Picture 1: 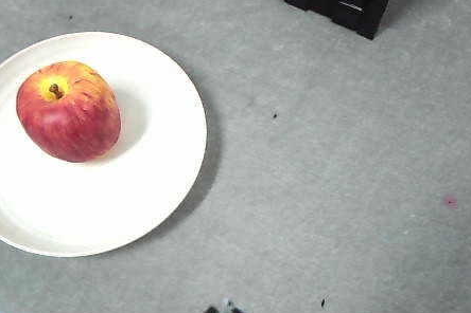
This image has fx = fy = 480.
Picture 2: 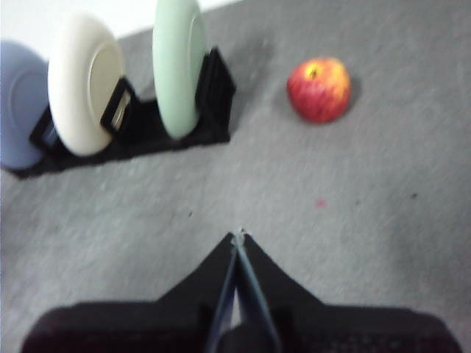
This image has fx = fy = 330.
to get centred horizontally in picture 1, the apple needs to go right.
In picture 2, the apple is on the right.
